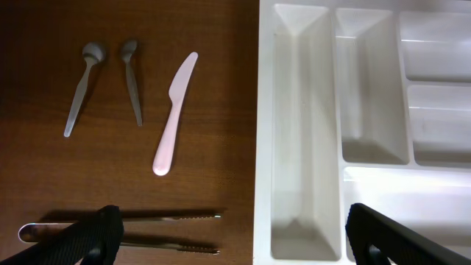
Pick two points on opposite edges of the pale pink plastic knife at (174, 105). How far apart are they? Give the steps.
Real span ≈ 16.5 cm
Endpoints: (158, 174), (187, 56)
Apparent span = √((187 − 158)² + (174 − 56)²) = 122 px
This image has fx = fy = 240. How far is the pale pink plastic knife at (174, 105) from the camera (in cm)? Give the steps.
Depth = focal length × real span / apparent span = 240 × 16.5 / 122 = 32.5 cm
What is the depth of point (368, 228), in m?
0.082
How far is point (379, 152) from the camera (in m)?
0.304
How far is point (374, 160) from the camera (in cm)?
30.4
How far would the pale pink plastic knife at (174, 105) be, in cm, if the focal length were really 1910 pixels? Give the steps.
Depth = focal length × real span / apparent span = 1910 × 16.5 / 122 = 258.3 cm
